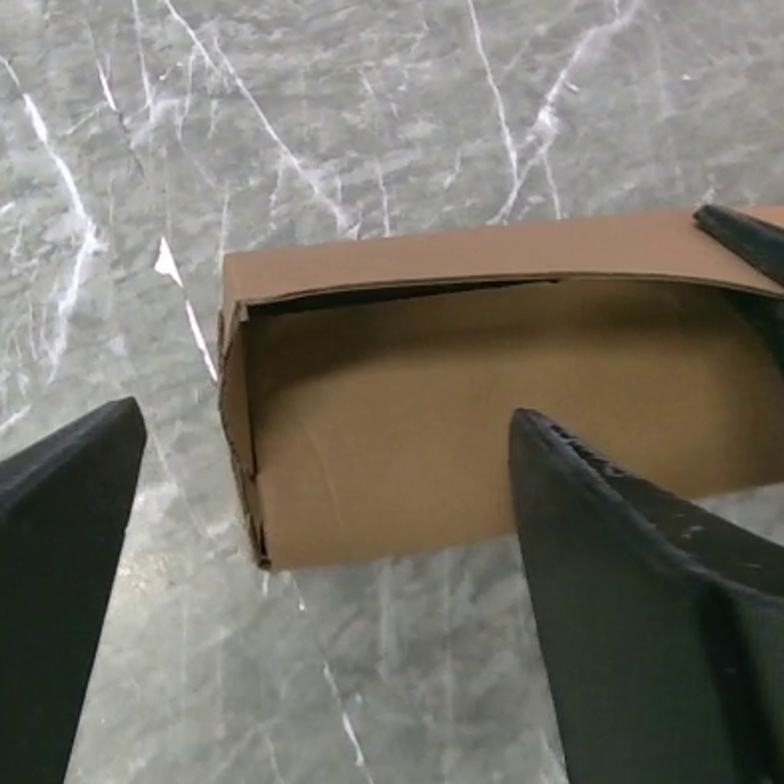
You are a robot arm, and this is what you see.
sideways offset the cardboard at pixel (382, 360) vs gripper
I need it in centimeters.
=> 1.2 right
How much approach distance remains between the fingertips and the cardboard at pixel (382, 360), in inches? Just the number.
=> 1.3
